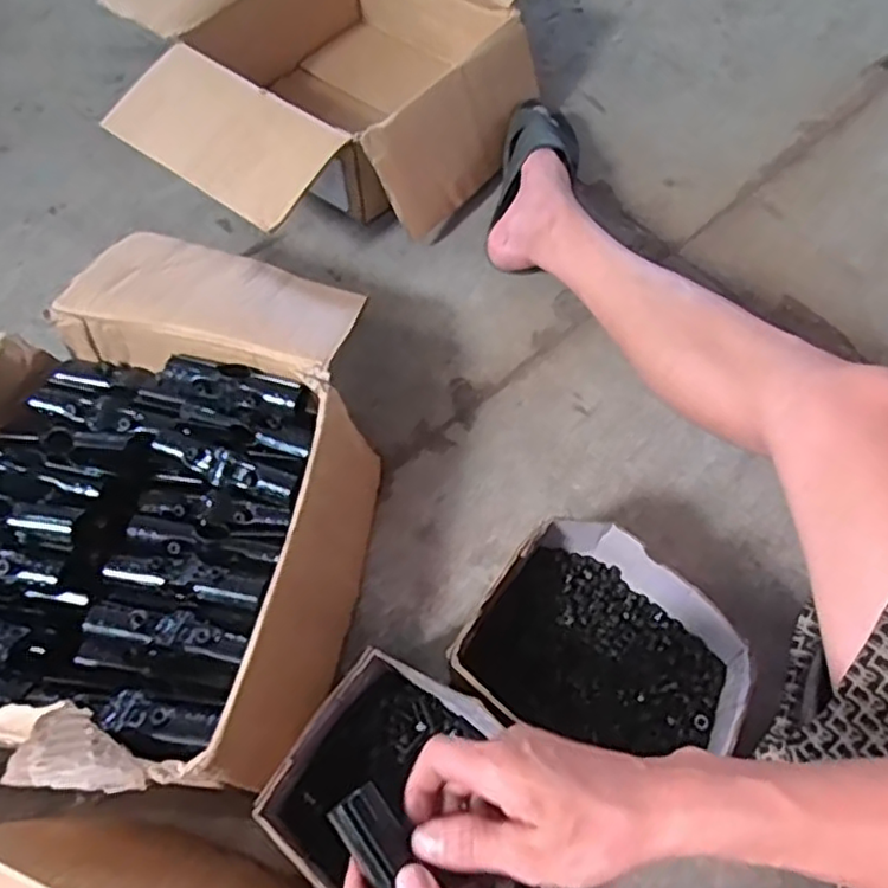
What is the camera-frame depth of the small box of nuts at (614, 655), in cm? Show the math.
Edge pixels: (448, 655), (750, 655)
Real size across the view ≈ 24.5 cm
Size in pixels = 750 - 448 = 302 px
Focal length ≈ 750 px
Distance from the camera = focal length * real size / size in pixels = 750 * 24.5 / 302 = 60.8 cm
